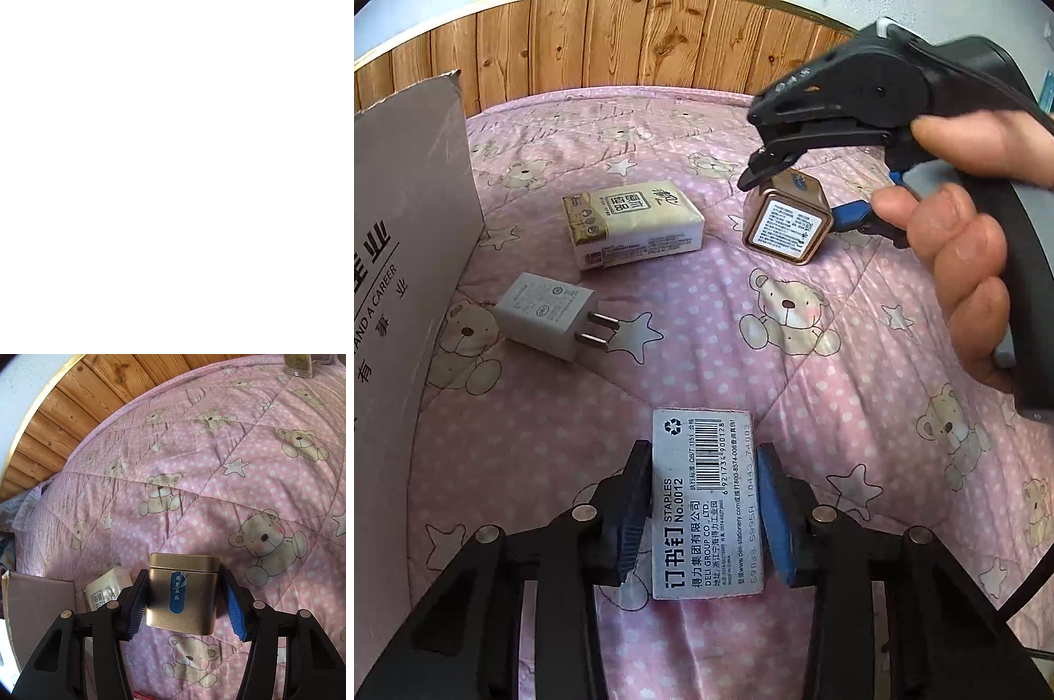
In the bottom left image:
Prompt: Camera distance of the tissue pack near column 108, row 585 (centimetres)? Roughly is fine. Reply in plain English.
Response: The tissue pack near column 108, row 585 has a depth from the camera of 15cm.

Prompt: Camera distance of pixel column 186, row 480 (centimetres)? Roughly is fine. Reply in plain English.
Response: Pixel column 186, row 480 has a depth from the camera of 17cm.

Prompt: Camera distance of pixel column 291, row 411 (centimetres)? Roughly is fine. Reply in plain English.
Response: Pixel column 291, row 411 has a depth from the camera of 13cm.

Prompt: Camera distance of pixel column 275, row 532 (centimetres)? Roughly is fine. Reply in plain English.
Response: Pixel column 275, row 532 has a depth from the camera of 12cm.

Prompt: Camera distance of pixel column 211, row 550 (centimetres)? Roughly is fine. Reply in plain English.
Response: Pixel column 211, row 550 has a depth from the camera of 14cm.

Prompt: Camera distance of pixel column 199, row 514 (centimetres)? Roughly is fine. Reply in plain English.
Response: Pixel column 199, row 514 has a depth from the camera of 15cm.

